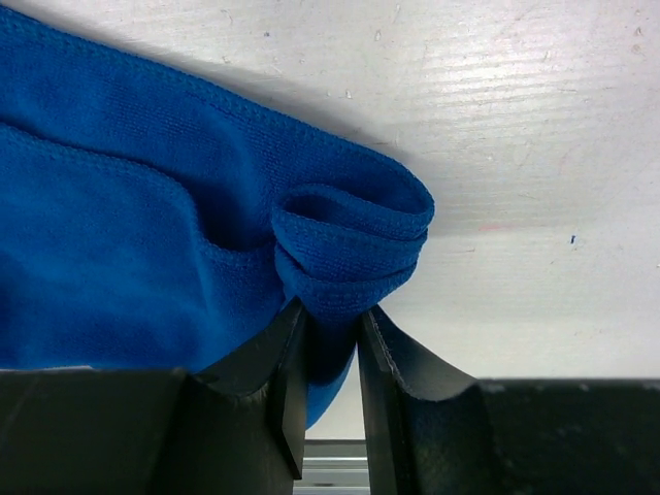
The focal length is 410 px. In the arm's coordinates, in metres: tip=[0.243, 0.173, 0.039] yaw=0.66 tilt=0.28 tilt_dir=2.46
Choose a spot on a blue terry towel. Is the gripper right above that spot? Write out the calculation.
Blue terry towel: pixel (170, 208)
Spot straight below the gripper: (334, 302)
Error right in the image ~ -0.068 m
Error up in the image ~ 0.021 m
Image right, in the arm's axes = (cos(yaw), sin(yaw)) = (cos(0.66), sin(0.66)) = (0.790, 0.613)
Image up, in the arm's axes = (-sin(yaw), cos(yaw)) = (-0.613, 0.790)
Move = error right * image right + error up * image up = -0.068 * (0.790, 0.613) + 0.021 * (-0.613, 0.790) = (-0.067, -0.025) m
Goal = tip + move = (0.243, 0.173) + (-0.067, -0.025) = (0.176, 0.148) m
Length of the move = sqrt((-0.067)**2 + (-0.025)**2) = 0.072 m
Lined up (within 0.02 m)? 0.072 >= 0.02, so no
